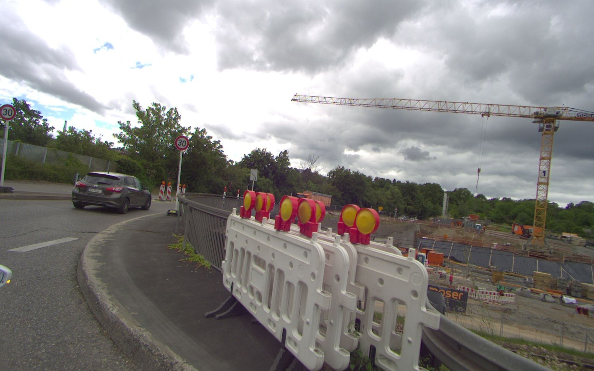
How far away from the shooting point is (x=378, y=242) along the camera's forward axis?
9.29 ft

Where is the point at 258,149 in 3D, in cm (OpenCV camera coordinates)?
(-847, -905, 6421)

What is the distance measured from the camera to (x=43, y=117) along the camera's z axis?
5001cm

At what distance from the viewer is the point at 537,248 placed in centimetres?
5900

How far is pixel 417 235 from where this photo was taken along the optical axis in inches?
2782

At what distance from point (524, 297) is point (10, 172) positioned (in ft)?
167

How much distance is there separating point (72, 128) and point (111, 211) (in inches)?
777

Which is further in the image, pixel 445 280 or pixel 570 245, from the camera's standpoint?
pixel 570 245

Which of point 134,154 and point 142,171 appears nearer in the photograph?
point 142,171

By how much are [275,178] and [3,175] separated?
4540 centimetres

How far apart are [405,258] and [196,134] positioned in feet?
107

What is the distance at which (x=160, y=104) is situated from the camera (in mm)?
35549

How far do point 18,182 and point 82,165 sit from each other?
7080 mm

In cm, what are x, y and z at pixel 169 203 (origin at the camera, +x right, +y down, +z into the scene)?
(-947, 67, 2243)

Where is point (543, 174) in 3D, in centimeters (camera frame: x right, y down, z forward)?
(4900, -370, 6095)

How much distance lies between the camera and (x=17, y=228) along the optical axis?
693 cm

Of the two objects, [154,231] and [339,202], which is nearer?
[154,231]

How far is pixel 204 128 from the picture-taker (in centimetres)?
4543

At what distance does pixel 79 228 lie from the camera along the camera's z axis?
315 inches

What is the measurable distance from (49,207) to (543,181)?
255ft

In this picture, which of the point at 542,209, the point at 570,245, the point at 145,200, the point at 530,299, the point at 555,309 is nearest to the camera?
the point at 145,200

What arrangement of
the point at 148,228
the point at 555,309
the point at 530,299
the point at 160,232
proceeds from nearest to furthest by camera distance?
the point at 160,232, the point at 148,228, the point at 555,309, the point at 530,299

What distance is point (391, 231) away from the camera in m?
58.9
